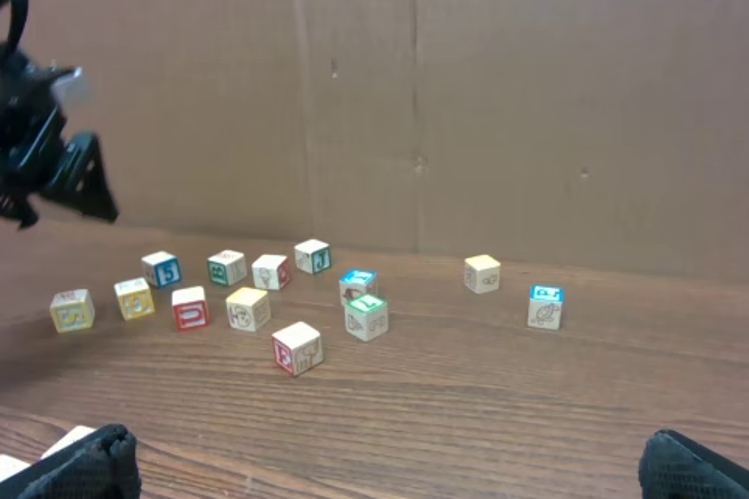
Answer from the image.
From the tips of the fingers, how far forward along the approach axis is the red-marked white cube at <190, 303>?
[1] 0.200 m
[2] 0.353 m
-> 2
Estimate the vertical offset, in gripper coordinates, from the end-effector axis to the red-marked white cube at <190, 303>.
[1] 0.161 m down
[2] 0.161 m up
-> 1
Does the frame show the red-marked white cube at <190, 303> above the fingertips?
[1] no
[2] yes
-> 2
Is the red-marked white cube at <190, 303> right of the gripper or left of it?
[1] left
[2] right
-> 1
